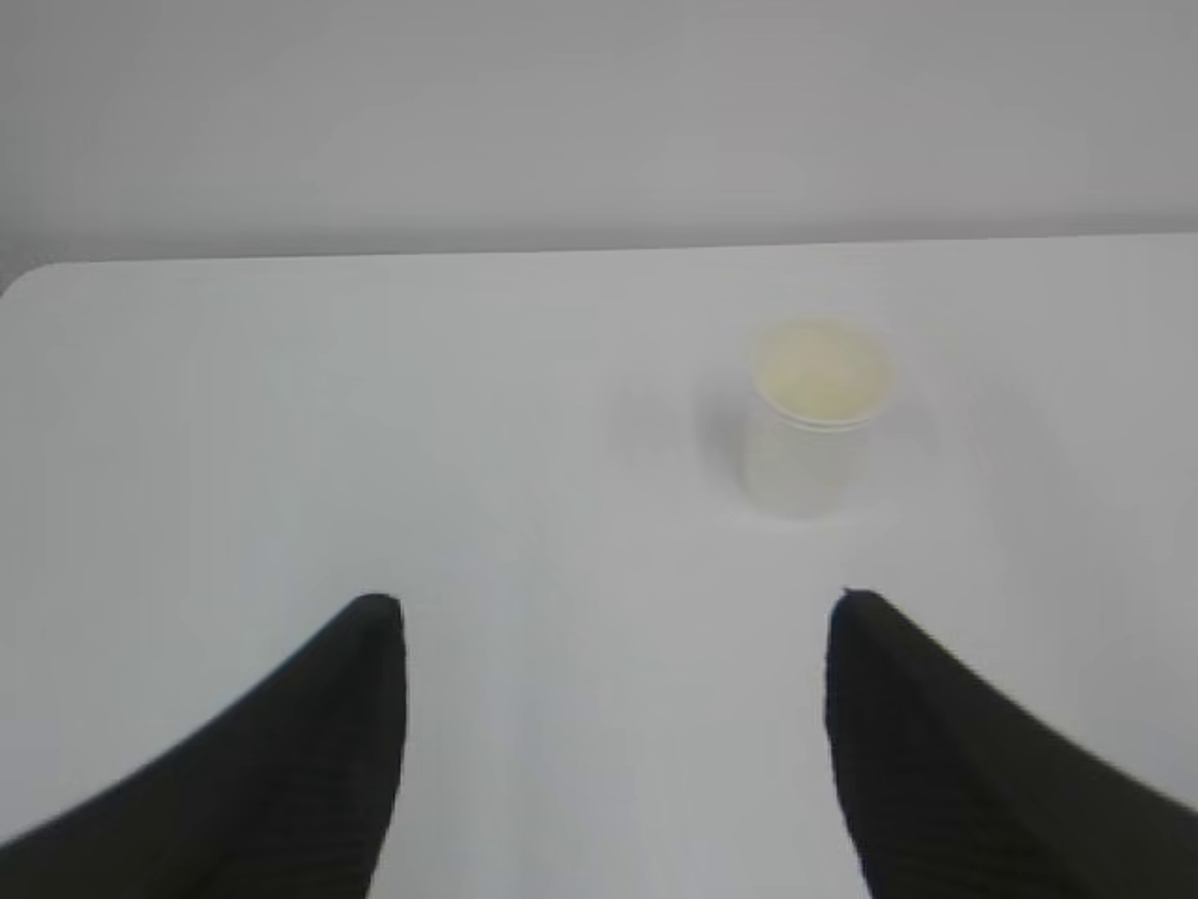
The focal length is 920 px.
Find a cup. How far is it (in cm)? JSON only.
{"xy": [817, 416], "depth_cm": 44.1}
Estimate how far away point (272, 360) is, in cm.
55.1
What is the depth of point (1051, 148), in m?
0.62
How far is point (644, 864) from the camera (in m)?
0.36
